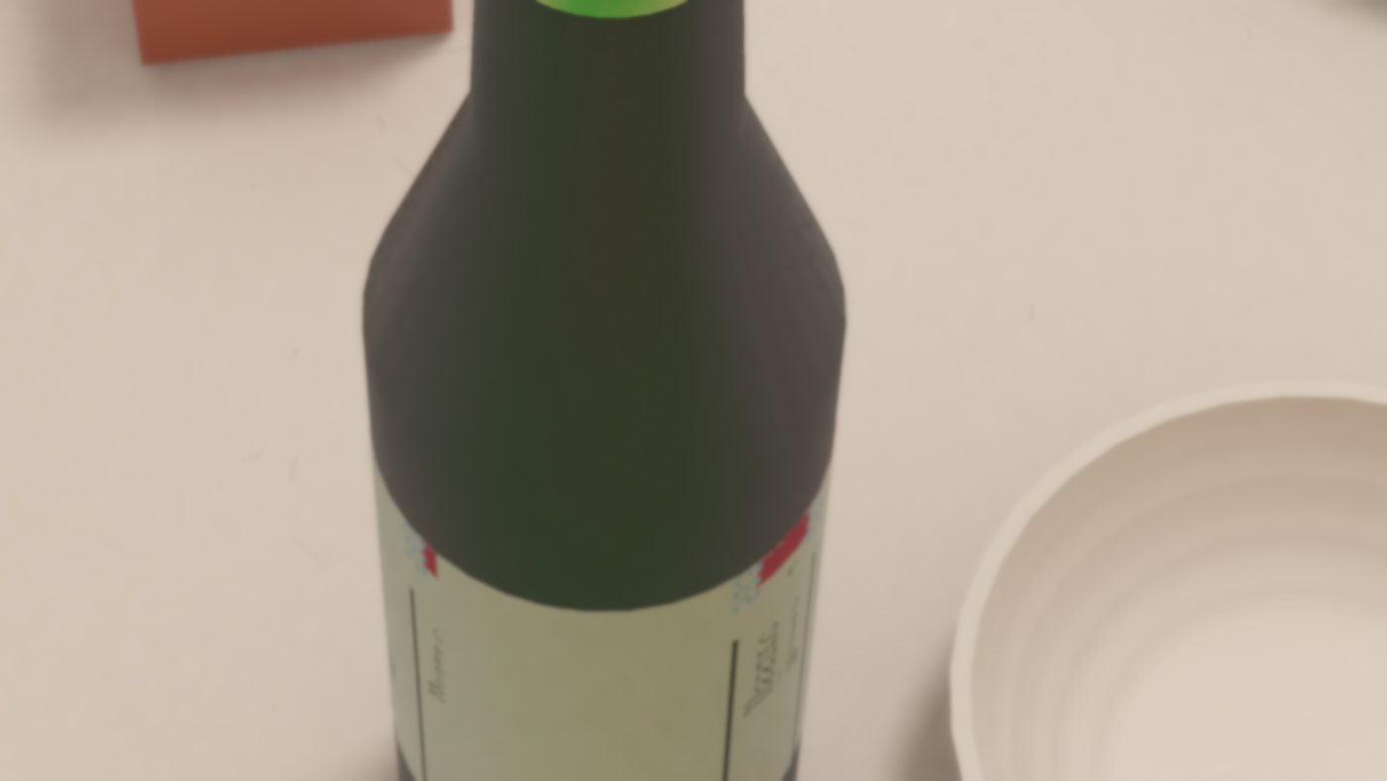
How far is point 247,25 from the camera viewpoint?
0.65 meters

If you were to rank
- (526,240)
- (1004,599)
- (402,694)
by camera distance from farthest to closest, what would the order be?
(1004,599) → (402,694) → (526,240)

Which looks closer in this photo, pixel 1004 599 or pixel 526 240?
pixel 526 240

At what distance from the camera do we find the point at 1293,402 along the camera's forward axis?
0.59 m

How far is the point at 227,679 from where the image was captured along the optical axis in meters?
0.59

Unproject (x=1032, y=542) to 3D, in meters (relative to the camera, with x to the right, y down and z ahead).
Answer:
(0.052, 0.023, 0.582)

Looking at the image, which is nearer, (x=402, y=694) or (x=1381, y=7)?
(x=402, y=694)

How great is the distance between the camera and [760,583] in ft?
1.57

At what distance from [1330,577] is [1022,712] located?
2.35 inches

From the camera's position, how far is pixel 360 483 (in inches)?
24.16

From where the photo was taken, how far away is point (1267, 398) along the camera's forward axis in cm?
59.3

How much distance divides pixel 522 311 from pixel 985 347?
0.683 ft

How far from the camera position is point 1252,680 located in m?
0.59

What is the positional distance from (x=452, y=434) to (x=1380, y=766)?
0.652 feet

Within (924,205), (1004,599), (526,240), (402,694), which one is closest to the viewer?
(526,240)

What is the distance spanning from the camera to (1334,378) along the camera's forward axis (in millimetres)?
630

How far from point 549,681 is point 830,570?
0.13 metres

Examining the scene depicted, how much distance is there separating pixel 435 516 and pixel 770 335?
0.05 meters

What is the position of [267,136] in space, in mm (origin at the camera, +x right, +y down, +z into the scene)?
(-73, -44, 651)

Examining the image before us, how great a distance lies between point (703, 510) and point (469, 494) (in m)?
0.03

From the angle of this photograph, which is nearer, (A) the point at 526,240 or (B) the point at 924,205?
(A) the point at 526,240

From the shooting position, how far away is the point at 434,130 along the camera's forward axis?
653 mm

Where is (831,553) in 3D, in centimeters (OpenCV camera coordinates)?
(2.2, 2.6, 60.9)
